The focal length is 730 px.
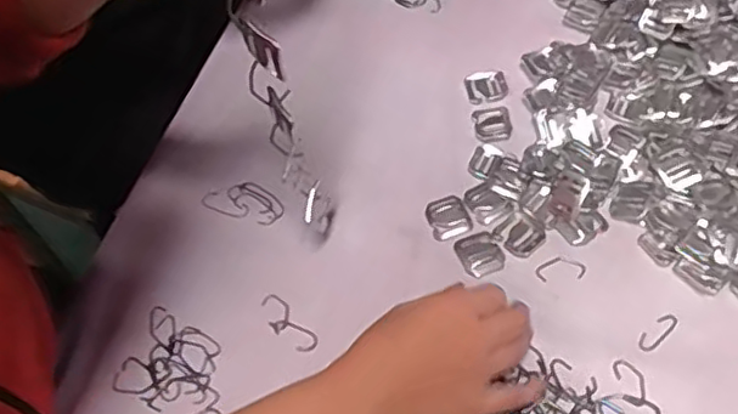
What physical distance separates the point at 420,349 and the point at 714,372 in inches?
8.06

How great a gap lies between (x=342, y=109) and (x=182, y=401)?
0.899ft

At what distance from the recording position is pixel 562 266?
519mm

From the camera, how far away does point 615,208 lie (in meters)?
0.535

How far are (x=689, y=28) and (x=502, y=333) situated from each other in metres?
0.340

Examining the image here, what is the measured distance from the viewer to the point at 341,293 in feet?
1.754

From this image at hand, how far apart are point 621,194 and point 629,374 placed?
0.469ft

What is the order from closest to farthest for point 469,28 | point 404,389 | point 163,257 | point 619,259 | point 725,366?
point 404,389, point 725,366, point 619,259, point 163,257, point 469,28

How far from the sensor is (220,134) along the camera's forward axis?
0.625m

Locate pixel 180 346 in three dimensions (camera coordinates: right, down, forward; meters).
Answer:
(-0.129, 0.098, 0.525)

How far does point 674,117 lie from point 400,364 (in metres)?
0.328

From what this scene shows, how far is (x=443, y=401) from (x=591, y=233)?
0.192 meters

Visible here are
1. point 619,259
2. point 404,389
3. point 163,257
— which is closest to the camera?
point 404,389

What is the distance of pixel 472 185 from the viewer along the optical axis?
56.8 centimetres

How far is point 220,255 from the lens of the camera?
22.28 inches

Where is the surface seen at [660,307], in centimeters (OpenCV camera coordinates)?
(20.5, 7.1, 49.0)

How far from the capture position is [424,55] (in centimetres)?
65.7

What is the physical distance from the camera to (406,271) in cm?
53.6

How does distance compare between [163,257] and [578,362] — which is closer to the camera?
[578,362]

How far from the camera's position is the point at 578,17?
2.145 feet

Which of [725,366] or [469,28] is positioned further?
[469,28]

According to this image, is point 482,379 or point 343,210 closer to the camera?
point 482,379

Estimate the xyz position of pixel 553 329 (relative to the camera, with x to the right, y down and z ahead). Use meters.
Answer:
(0.129, 0.085, 0.493)
